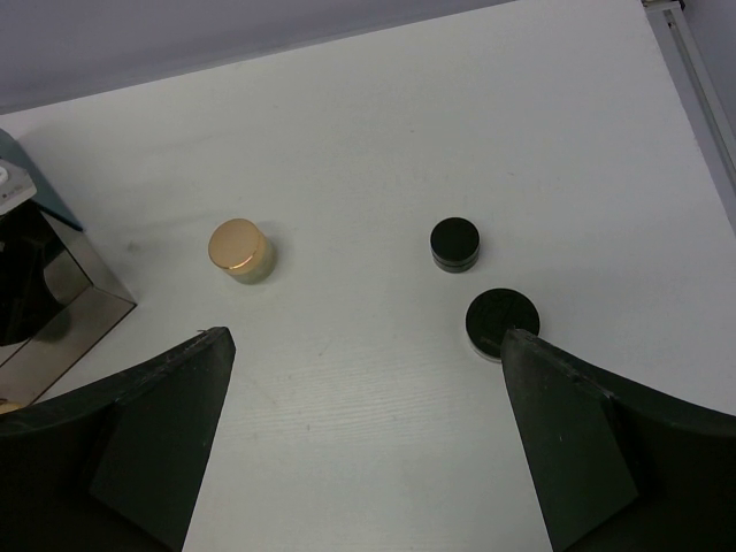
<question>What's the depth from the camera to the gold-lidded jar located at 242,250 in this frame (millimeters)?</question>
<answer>445 millimeters.</answer>
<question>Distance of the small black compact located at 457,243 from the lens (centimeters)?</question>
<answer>41.6 centimeters.</answer>
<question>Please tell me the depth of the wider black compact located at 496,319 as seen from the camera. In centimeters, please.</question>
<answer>38.7 centimeters.</answer>
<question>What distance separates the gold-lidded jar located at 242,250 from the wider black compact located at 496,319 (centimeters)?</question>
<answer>24.8 centimeters.</answer>
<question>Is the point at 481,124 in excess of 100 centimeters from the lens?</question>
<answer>No.</answer>
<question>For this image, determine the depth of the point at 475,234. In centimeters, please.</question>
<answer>41.5 centimeters.</answer>
